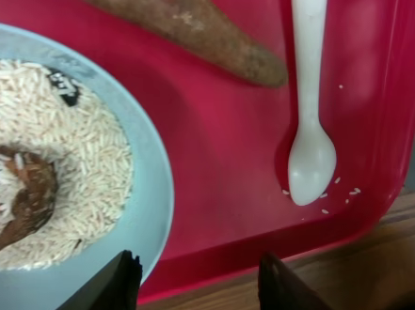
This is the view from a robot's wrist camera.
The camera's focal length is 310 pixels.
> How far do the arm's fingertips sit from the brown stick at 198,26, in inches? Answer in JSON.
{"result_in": 3.5}
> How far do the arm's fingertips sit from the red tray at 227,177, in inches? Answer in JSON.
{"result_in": 3.3}
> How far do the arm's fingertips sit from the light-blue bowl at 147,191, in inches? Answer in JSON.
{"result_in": 2.0}
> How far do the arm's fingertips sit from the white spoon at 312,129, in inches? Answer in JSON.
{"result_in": 4.5}
